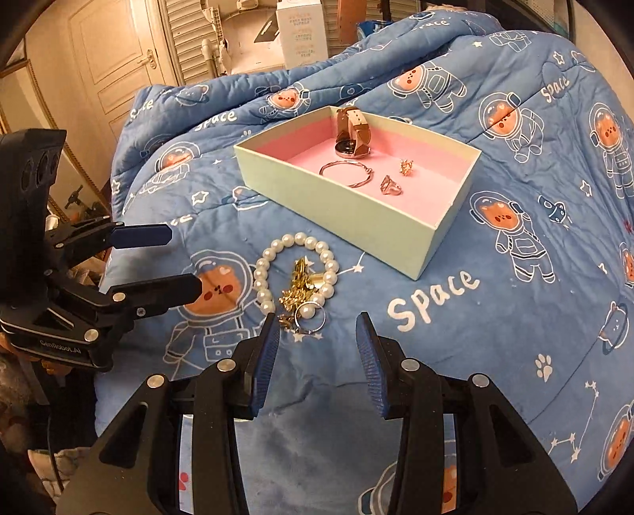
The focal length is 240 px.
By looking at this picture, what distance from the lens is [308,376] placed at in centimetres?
12.4

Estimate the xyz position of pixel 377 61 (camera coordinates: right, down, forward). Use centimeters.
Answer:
(9.4, -29.7, 27.7)

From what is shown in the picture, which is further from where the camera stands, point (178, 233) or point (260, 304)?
point (178, 233)

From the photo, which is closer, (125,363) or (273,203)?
(125,363)

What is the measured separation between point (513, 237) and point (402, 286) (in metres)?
0.130

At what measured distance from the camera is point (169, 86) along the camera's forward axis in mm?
302

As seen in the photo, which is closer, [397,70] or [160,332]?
[160,332]

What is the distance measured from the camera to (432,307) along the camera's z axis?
0.470 ft

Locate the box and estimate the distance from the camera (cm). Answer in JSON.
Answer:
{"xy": [357, 214], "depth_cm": 15.6}

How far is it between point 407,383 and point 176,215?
0.249 m

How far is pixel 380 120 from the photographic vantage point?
0.243 metres

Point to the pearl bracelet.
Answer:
(295, 273)

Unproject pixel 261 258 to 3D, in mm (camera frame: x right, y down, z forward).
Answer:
(-42, 2, 183)

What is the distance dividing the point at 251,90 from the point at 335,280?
0.351 meters

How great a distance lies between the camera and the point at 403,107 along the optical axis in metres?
0.290

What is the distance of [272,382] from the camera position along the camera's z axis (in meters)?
0.122

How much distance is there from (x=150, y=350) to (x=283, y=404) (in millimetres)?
100

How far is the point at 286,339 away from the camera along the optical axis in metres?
0.140

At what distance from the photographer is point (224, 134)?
31.7 cm
